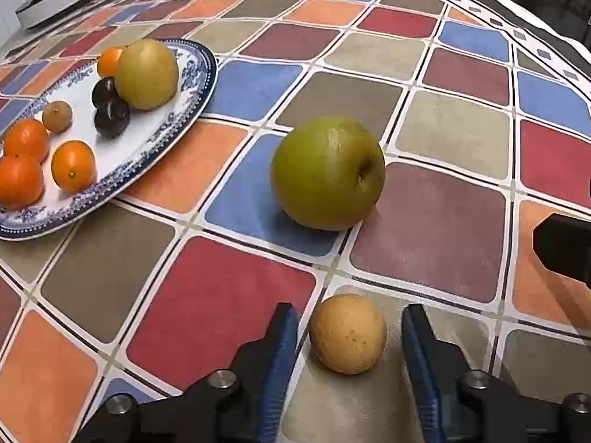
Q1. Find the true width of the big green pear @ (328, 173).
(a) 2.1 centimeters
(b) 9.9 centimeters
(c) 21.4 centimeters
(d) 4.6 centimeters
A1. (d)

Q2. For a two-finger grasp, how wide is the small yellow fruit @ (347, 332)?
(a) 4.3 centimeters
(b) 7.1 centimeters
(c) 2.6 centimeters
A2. (c)

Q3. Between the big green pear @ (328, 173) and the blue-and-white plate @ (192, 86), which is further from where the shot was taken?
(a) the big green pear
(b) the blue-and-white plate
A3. (b)

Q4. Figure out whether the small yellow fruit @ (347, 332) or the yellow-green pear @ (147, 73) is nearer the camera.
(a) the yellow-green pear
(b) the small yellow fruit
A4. (b)

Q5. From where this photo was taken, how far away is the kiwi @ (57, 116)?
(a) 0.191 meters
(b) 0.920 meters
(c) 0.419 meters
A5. (a)

